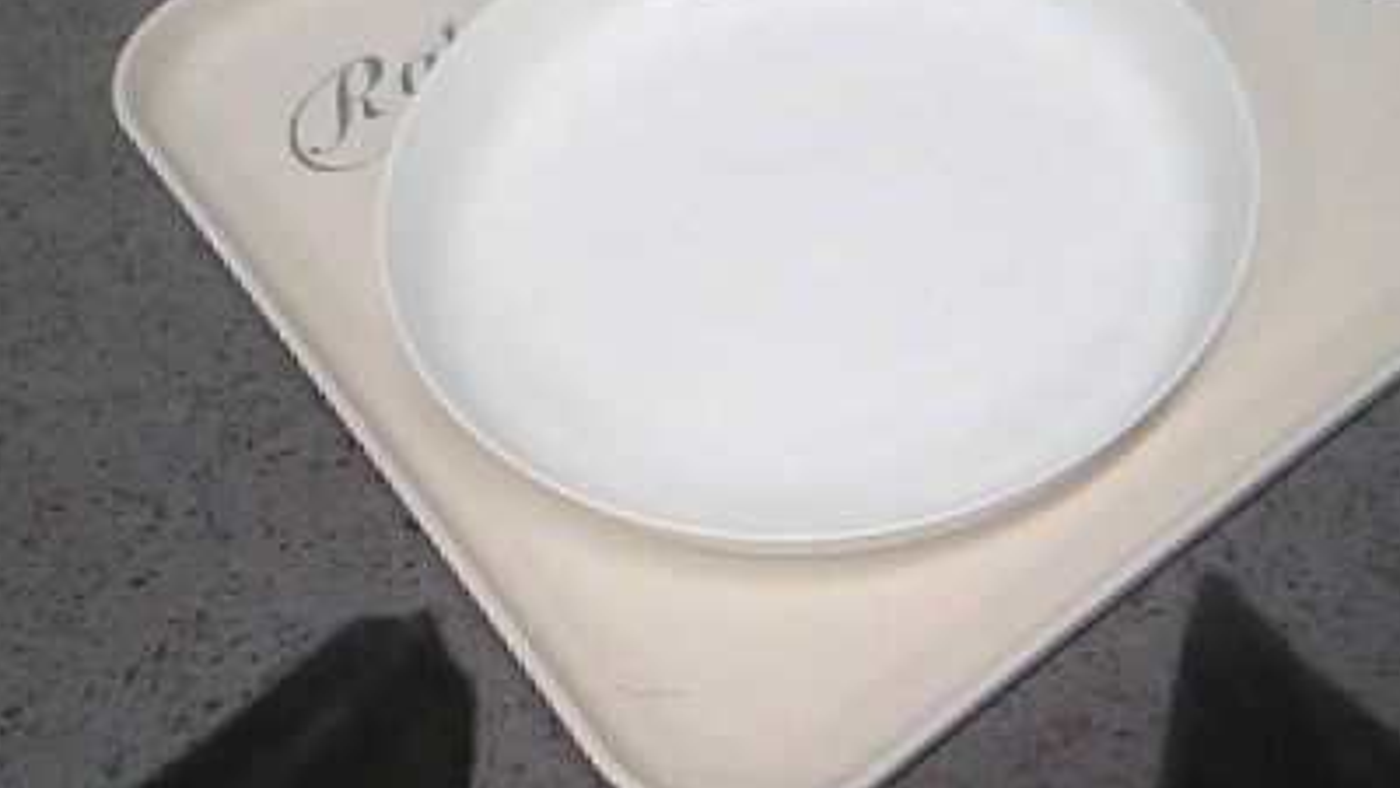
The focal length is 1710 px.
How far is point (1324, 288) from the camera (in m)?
0.356
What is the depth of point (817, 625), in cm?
32.0
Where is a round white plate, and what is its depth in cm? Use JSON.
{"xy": [824, 201], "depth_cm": 37.9}
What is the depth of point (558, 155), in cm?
39.4
